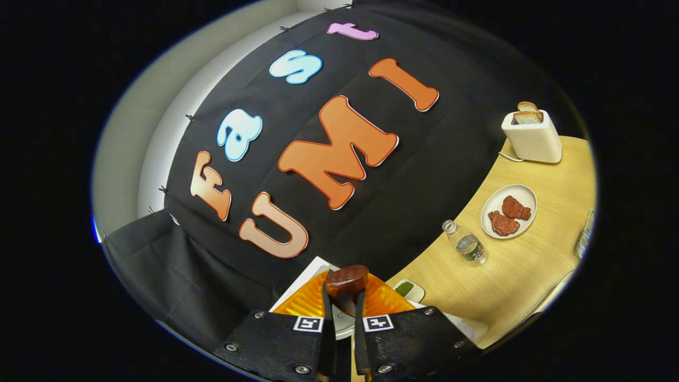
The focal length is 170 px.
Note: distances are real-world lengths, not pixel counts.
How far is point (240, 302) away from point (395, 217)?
89.1 cm

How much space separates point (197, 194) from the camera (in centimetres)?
64.2

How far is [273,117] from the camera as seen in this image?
555 mm

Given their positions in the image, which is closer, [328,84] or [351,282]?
[351,282]

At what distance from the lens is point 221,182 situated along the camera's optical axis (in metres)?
0.626

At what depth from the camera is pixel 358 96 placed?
525 mm

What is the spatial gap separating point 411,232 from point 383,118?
526 millimetres

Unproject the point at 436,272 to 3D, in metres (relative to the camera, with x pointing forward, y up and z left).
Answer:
(0.458, -0.303, -0.325)

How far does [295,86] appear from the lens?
1.706 feet

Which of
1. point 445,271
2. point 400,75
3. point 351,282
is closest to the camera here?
point 351,282

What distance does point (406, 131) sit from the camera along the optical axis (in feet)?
1.812

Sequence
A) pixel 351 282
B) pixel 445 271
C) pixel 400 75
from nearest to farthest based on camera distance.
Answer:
pixel 351 282, pixel 445 271, pixel 400 75

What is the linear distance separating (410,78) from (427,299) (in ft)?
3.027

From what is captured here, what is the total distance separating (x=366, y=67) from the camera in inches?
19.17

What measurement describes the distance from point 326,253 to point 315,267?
444 millimetres

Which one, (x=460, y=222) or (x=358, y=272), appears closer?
(x=358, y=272)

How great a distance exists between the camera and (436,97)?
50.3cm

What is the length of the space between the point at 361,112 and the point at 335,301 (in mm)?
615

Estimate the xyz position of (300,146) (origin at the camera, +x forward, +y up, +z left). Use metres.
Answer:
(0.574, 0.196, 0.148)

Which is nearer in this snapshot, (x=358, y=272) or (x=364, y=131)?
(x=358, y=272)

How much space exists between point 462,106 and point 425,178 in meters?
0.434

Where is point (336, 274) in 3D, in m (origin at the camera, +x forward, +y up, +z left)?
(0.108, -0.064, 0.004)

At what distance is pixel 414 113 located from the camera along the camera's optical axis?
1.743 feet
